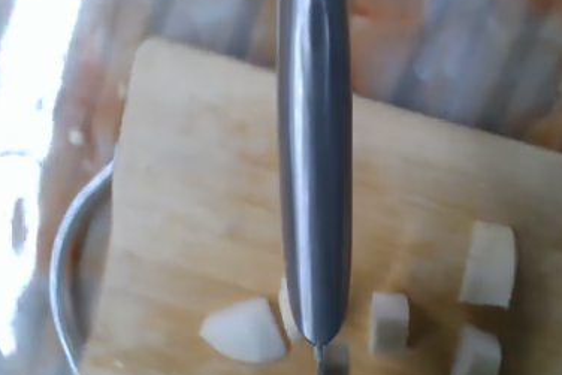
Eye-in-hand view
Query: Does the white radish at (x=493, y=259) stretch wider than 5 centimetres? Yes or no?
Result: no
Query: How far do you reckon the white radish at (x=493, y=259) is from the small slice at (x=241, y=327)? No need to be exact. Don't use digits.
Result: twelve centimetres
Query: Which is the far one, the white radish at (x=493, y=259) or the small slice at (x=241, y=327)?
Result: the small slice
